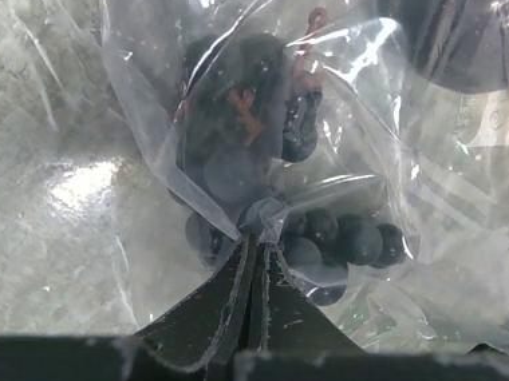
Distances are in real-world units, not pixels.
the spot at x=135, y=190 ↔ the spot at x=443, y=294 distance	18.0 centimeters
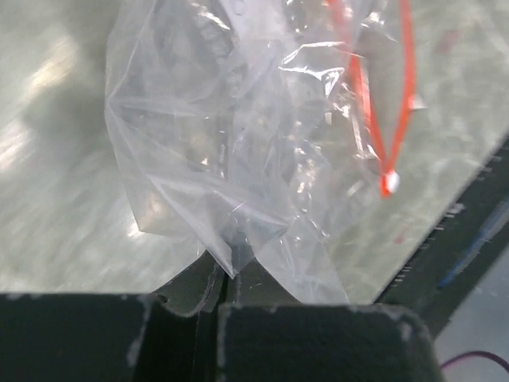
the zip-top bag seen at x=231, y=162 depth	21.3 centimeters
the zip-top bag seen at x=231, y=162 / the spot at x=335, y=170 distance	8.7 centimeters
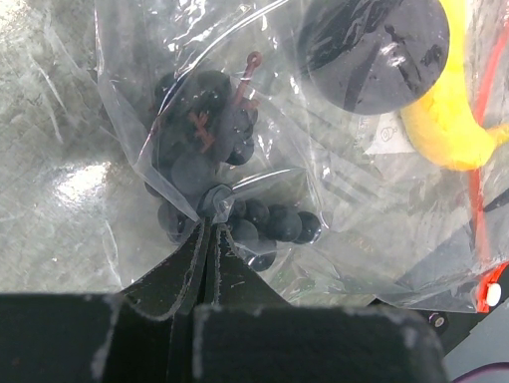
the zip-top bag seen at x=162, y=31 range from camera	18.1 centimeters
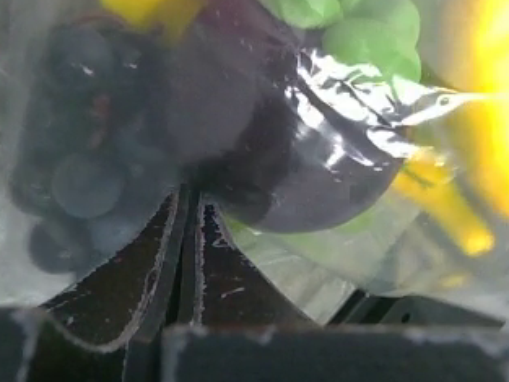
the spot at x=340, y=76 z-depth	15.2 centimeters
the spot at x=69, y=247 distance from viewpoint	21.8 centimeters
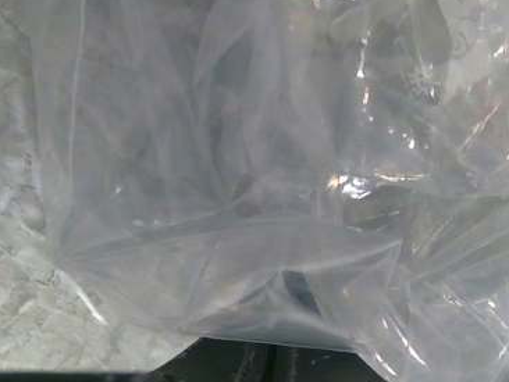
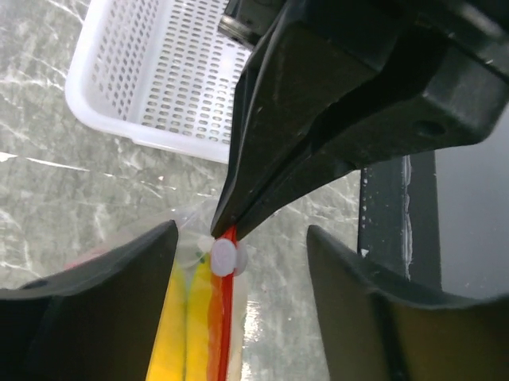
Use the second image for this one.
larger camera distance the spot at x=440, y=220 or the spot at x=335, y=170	The spot at x=440, y=220
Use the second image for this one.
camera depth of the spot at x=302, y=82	22.0 centimeters
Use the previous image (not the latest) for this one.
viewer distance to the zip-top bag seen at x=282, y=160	14.3 centimeters
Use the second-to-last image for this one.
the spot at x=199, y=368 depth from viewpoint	8.1 centimeters
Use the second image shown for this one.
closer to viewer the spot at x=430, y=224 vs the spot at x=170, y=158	The spot at x=170, y=158
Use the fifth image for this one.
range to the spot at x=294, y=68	13.0 centimeters
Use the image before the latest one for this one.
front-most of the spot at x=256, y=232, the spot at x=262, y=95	The spot at x=262, y=95
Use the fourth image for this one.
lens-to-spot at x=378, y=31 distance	15.3 centimeters
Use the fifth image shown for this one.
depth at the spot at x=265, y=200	15.0 centimeters
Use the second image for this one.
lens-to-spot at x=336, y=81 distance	23.0 centimeters
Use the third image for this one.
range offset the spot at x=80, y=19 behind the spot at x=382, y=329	13.3 centimeters
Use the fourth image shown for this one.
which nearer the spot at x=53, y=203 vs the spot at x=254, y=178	The spot at x=254, y=178
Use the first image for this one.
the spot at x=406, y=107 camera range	23.1 centimeters
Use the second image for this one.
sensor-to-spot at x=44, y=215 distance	19.6 centimeters
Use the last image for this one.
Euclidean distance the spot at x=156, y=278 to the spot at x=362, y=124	9.2 centimeters
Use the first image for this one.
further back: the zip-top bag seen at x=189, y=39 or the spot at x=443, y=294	The spot at x=443, y=294
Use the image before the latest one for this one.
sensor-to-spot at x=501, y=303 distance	18.7 centimeters
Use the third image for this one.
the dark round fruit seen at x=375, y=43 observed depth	18.8 centimeters
